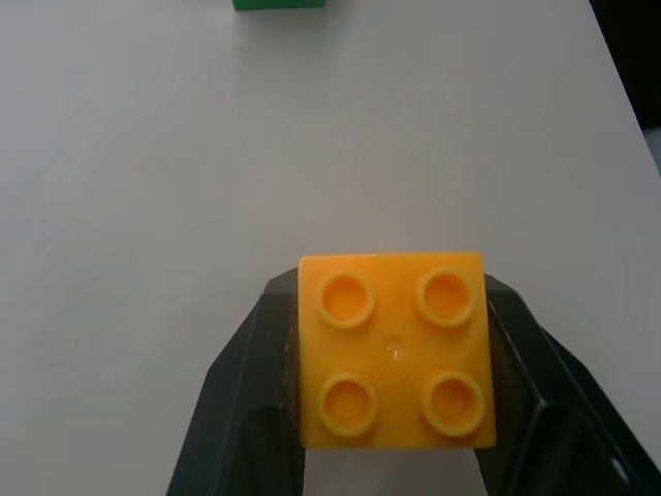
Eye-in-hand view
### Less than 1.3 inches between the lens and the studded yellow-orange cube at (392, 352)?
No

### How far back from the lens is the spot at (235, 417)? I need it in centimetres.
5.7 centimetres

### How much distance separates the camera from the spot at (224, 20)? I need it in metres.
0.143 metres

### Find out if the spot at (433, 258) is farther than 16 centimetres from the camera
No

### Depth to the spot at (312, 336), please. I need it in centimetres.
7.1 centimetres

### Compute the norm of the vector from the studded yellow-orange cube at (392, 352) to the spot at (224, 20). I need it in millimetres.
133 millimetres

